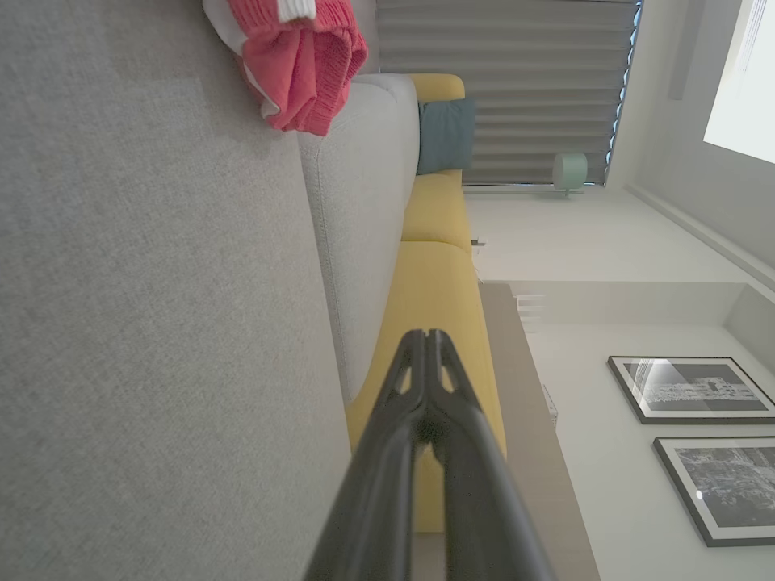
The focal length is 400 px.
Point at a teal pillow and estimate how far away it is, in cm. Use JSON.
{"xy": [446, 115], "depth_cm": 258.6}
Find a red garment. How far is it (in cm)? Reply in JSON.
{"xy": [303, 55], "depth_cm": 23.5}
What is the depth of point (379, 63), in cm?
319.7
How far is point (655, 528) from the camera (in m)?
1.228
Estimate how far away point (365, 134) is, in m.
0.826
